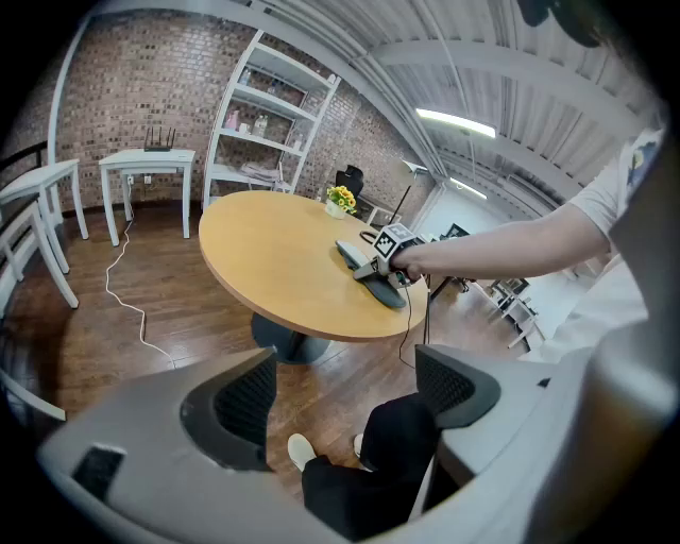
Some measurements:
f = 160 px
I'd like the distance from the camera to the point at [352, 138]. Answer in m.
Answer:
Roughly 2.579 meters.
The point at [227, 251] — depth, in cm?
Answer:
35.6 centimeters, roughly.
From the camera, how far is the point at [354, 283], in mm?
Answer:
That's 491 millimeters.
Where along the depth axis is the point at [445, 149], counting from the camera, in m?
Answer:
It's 3.586 meters away.
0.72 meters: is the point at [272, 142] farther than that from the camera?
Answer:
yes
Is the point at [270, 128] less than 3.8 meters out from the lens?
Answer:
yes
